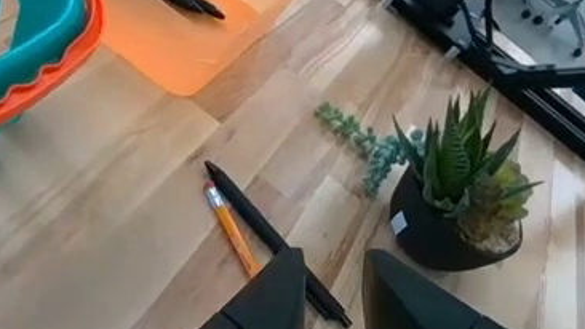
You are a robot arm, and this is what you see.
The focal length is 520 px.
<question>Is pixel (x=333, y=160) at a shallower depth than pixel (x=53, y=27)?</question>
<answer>nope</answer>
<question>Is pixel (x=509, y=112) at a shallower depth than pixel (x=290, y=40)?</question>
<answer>nope</answer>
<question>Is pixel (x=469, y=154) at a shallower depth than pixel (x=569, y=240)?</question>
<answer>yep</answer>
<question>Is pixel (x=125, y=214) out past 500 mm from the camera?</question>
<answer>nope</answer>
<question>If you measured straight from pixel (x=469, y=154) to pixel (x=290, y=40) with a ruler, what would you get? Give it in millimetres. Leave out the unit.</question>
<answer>240</answer>
